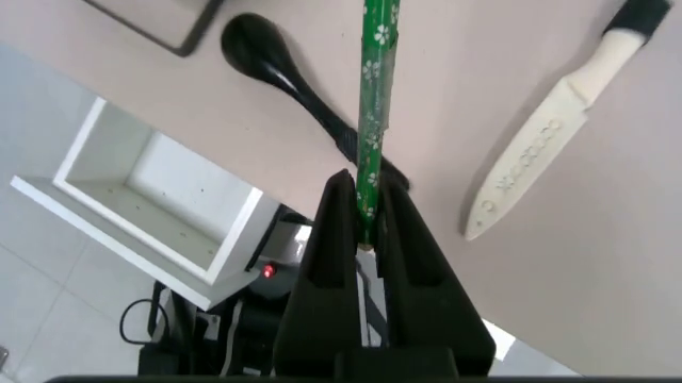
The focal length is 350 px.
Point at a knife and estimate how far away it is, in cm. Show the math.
Position in the image: (557, 118)
Edge pixels: (543, 100), (578, 128)
Size in the image = sqrt((578 - 543)^2 + (128 - 100)^2) = 45 px
True size ≈ 2.7 cm
Depth = focal length * true size / size in the image = 350 * 2.7 / 45 = 21.0 cm
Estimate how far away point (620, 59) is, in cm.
20.6
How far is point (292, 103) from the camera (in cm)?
23.0
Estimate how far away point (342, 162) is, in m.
0.226
